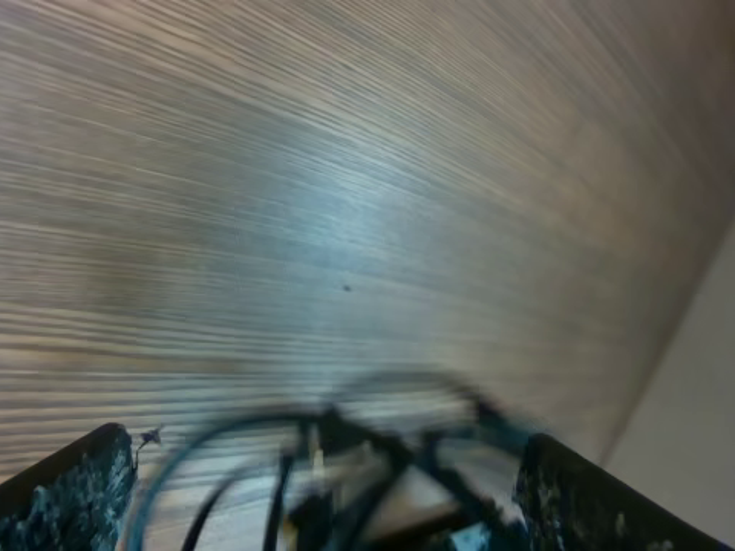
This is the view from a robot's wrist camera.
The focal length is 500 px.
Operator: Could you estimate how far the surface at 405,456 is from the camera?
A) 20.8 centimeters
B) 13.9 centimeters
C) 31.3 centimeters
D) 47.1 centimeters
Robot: D) 47.1 centimeters
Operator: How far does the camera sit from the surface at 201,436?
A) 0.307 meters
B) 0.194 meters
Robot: A) 0.307 meters
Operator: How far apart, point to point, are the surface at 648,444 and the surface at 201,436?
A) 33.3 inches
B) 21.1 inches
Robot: A) 33.3 inches
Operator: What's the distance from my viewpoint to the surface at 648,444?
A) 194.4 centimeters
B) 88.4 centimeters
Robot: B) 88.4 centimeters
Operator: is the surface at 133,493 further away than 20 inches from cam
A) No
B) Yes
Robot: A) No
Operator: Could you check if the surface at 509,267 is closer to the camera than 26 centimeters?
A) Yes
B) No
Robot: B) No
